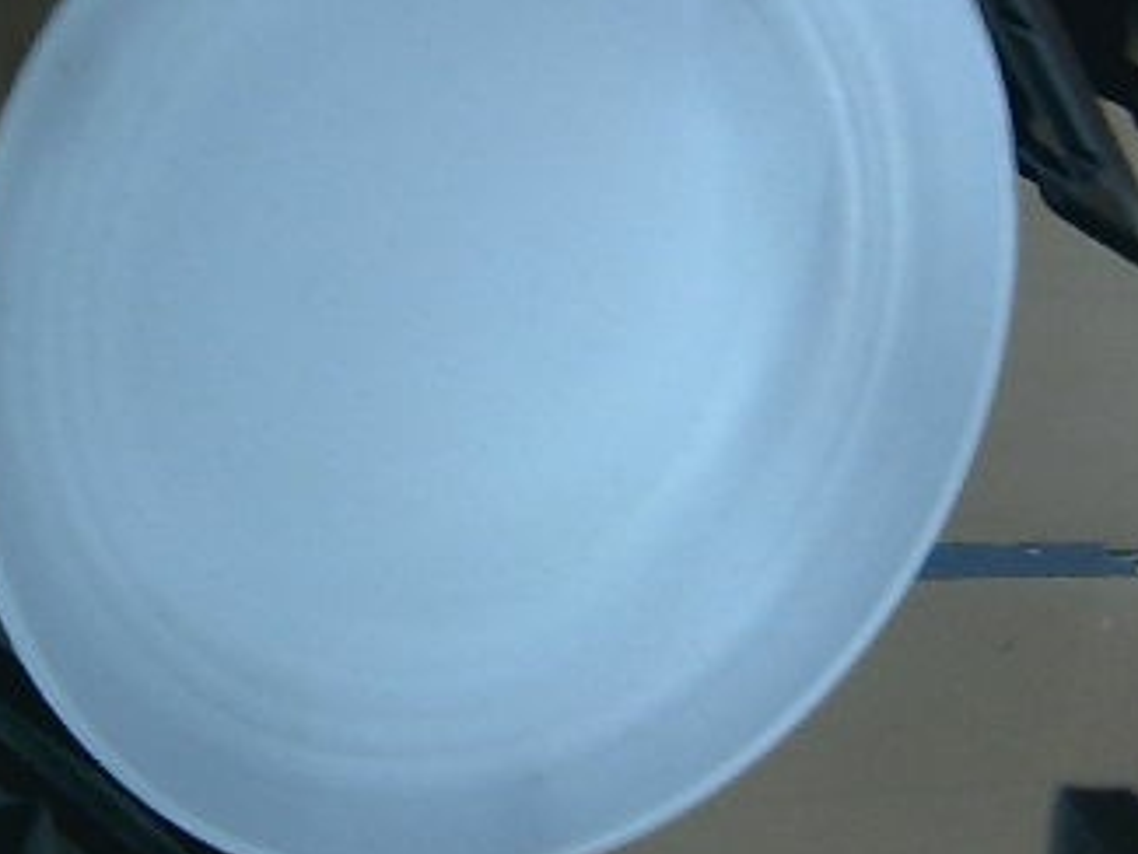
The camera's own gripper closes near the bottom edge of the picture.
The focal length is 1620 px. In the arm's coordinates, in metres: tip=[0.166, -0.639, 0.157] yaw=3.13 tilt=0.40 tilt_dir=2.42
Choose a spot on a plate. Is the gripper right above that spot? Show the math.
Plate: at (491, 246)
Spot straight below the gripper: (247, 321)
Offset right in the picture ≈ 0.048 m
Offset up in the picture ≈ 0.005 m
Picture right, in the arm's axes = (cos(yaw), sin(yaw)) = (cos(3.13), sin(3.13)) = (-1.000, 0.012)
Picture up, in the arm's axes = (-sin(yaw), cos(yaw)) = (-0.012, -1.000)
Move = offset right · picture right + offset up · picture up = 0.048 · (-1.000, 0.012) + 0.005 · (-0.012, -1.000) = (-0.048, -0.004) m
Goal = tip + move = (0.166, -0.639) + (-0.048, -0.004) = (0.118, -0.643) m
Distance to move = √((-0.048)² + (-0.004)²) = 0.048 m
Lined up (within 0.02 m)? 0.048 ≥ 0.02, so no
